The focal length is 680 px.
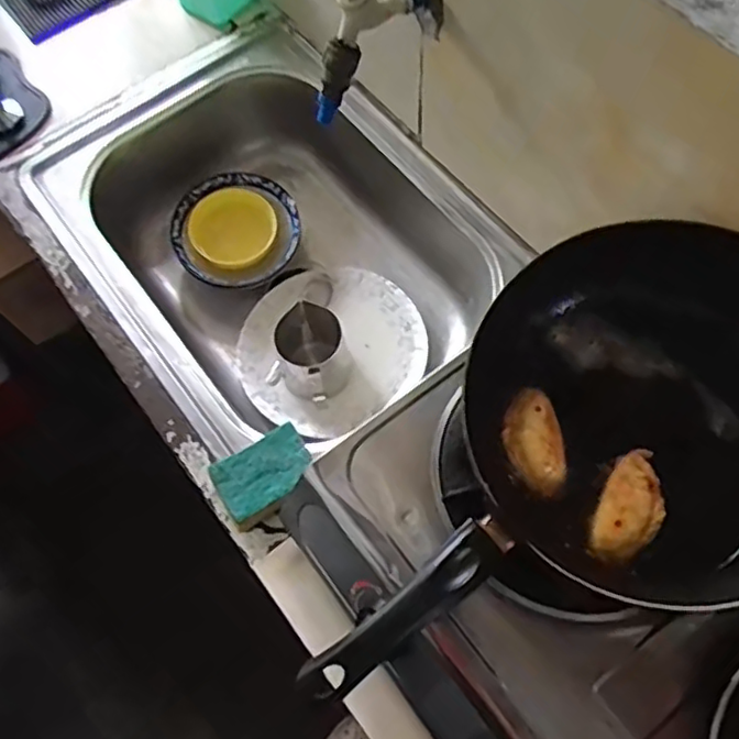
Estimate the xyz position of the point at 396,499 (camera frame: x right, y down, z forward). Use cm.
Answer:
(2.3, 11.0, 57.5)

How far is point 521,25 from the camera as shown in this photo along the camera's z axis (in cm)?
60.1

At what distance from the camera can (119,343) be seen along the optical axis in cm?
76.7

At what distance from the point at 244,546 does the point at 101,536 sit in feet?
3.193

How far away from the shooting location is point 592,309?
551 millimetres

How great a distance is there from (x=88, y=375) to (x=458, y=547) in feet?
4.095

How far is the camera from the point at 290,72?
92.9cm

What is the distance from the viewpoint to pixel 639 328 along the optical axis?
21.74 inches

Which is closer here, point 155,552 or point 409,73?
point 409,73

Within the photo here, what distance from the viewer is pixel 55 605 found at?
143.3 cm

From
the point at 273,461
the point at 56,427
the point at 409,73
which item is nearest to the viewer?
the point at 273,461

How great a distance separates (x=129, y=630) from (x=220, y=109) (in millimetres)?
1105

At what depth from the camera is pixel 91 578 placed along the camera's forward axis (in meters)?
1.495

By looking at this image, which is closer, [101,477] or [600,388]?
[600,388]

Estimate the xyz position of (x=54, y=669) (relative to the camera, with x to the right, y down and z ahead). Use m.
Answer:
(-0.679, 0.646, 1.463)

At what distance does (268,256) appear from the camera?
3.019ft

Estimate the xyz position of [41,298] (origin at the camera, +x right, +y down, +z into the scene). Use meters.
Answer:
(-0.514, -0.111, 1.063)

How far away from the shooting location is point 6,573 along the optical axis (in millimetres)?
1358

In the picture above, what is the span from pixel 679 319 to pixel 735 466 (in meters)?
0.126

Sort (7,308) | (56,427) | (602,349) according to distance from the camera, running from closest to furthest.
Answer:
(602,349)
(7,308)
(56,427)

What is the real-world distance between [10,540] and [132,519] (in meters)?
0.247

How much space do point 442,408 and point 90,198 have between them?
0.523m

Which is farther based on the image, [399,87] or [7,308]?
[7,308]
